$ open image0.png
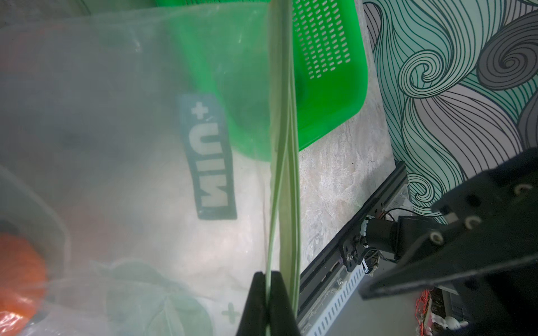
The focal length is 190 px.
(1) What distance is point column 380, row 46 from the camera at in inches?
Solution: around 21.3 inches
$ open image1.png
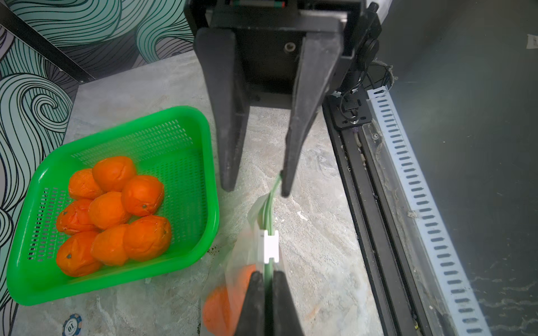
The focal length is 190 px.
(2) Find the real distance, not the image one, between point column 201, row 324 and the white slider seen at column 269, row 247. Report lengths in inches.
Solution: around 13.0 inches
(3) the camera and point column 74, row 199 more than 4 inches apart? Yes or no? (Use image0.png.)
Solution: yes
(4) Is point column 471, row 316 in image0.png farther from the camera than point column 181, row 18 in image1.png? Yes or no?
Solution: no
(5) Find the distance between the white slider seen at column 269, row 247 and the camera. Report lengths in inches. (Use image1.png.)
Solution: around 3.7 inches
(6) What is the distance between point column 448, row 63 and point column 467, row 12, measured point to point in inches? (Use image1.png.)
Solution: around 5.5 inches
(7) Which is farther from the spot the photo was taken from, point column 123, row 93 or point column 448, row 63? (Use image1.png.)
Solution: point column 123, row 93
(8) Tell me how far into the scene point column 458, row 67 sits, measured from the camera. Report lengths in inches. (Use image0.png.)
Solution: around 17.8 inches
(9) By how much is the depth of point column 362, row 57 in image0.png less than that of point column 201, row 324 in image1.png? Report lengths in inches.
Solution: 1.9 inches
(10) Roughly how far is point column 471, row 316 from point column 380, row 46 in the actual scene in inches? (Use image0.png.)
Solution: around 25.1 inches
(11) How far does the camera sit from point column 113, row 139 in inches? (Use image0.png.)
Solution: around 7.1 inches
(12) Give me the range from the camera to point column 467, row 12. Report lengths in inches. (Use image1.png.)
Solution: around 16.2 inches
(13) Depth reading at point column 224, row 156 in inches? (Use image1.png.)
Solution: around 4.1 inches
